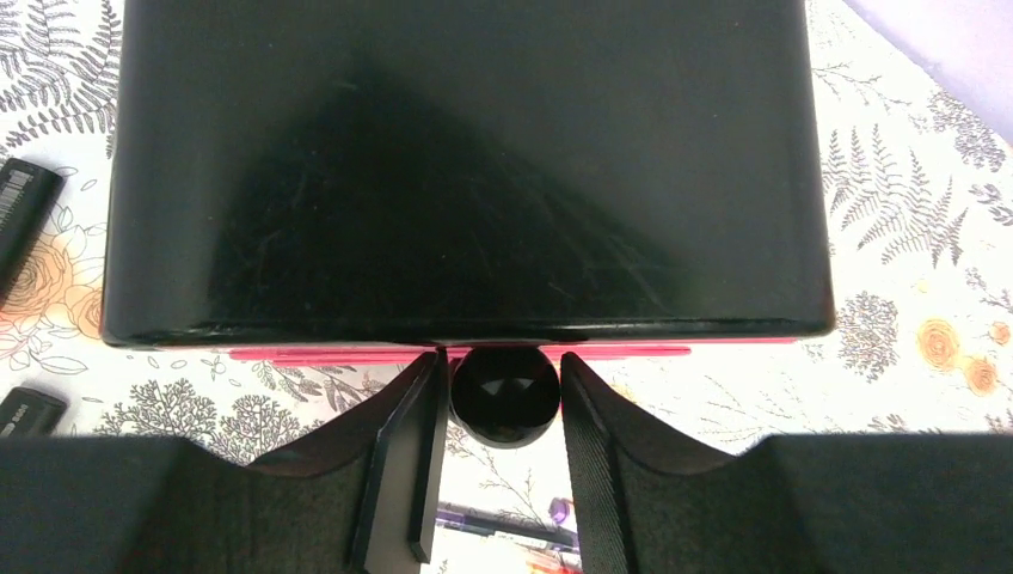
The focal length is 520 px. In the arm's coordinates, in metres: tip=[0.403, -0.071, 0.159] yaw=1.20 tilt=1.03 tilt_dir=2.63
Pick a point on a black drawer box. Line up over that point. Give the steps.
Black drawer box: at (467, 156)
Going straight down, the gripper lands at: (501, 357)
Error right in the image ≈ -0.016 m
Error up in the image ≈ 0.045 m
Image right, in the arm's axes = (cos(yaw), sin(yaw)) = (cos(1.20), sin(1.20)) = (0.362, 0.932)
Image up, in the arm's axes = (-sin(yaw), cos(yaw)) = (-0.932, 0.362)
Move = error right · image right + error up · image up = -0.016 · (0.362, 0.932) + 0.045 · (-0.932, 0.362) = (-0.048, 0.001) m
Goal = tip + move = (0.403, -0.071) + (-0.048, 0.001) = (0.355, -0.070) m
Length of the move = √((-0.048)² + 0.001²) = 0.048 m
Lined up already (within 0.02 m)? 0.048 ≥ 0.02, so no
